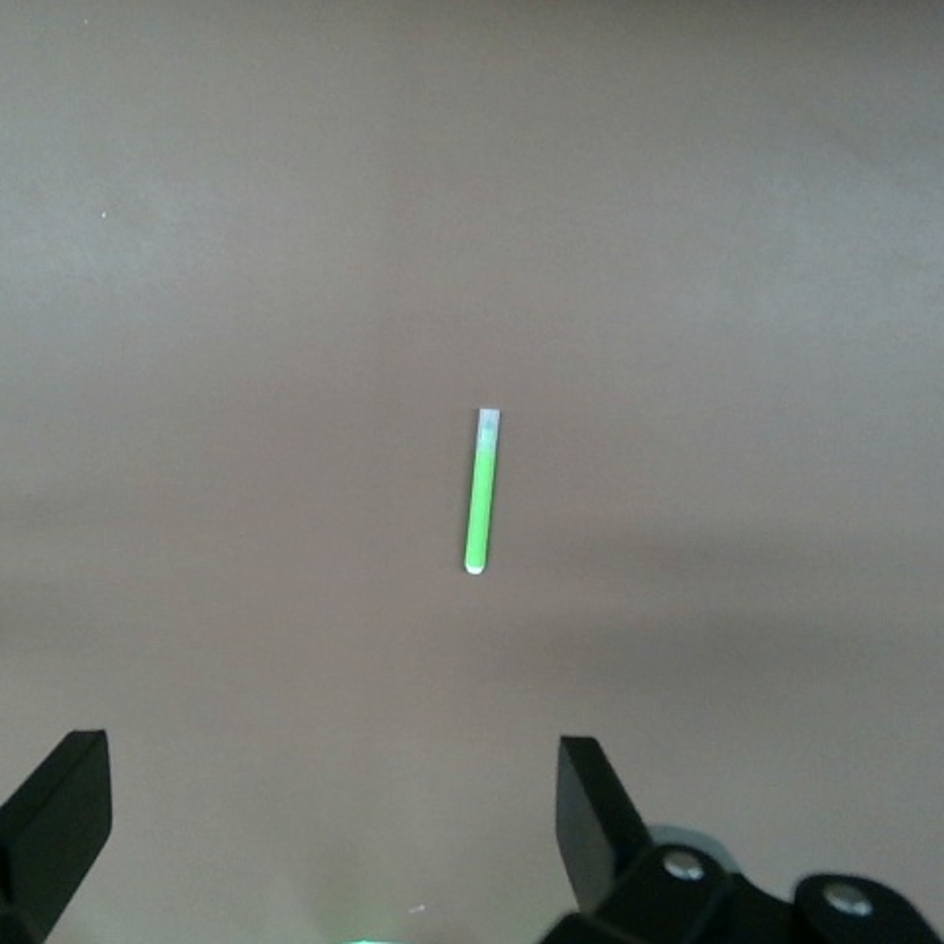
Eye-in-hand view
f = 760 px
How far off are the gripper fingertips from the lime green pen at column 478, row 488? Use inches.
17.3 inches
